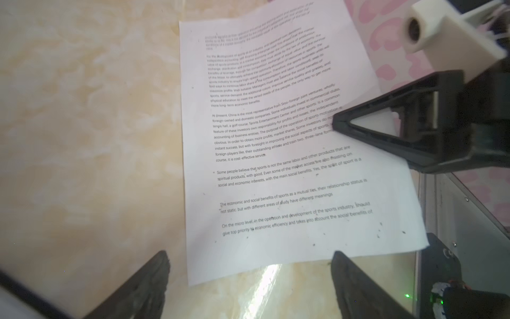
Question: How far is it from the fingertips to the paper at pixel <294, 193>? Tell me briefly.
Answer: 4.0 inches in a straight line.

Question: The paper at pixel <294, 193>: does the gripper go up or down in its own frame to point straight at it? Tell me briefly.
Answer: It's down.

